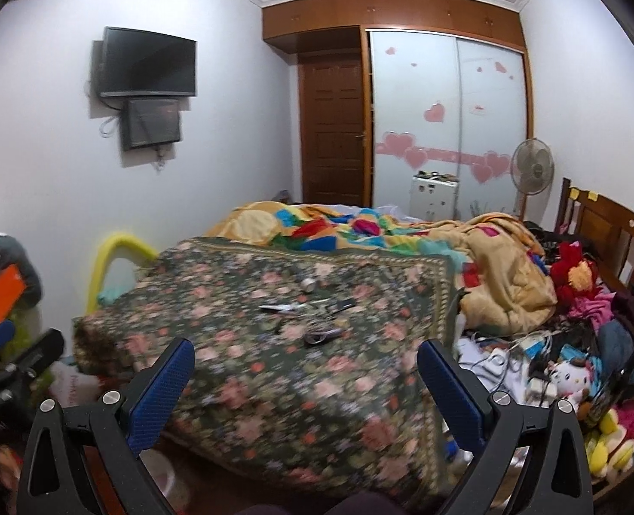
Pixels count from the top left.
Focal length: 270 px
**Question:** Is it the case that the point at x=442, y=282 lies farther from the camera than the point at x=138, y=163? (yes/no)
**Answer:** no

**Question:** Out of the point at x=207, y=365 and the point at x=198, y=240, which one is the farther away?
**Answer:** point at x=198, y=240

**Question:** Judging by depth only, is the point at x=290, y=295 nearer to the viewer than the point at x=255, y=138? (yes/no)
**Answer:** yes

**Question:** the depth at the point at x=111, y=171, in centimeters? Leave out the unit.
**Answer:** 102.5

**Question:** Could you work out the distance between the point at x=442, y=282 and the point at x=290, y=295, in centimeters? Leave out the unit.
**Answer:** 41.4

